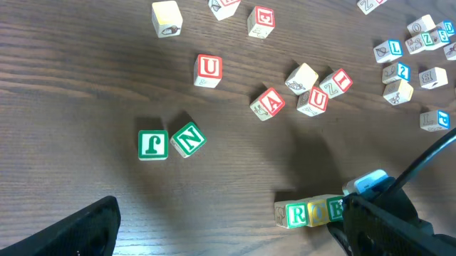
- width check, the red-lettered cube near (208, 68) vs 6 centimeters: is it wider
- no
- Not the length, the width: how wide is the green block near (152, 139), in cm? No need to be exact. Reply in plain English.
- The real width of the green block near (152, 139) is roughly 3 centimeters.
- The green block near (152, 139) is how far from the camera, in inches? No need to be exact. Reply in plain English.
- The green block near (152, 139) lies at roughly 10 inches from the camera.
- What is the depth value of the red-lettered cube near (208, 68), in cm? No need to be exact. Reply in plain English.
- Looking through the camera, the red-lettered cube near (208, 68) is about 29 centimeters away.
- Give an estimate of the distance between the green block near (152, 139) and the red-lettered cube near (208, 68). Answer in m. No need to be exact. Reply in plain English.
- The estimated distance from the red-lettered cube near (208, 68) to the green block near (152, 139) is 0.11 meters.
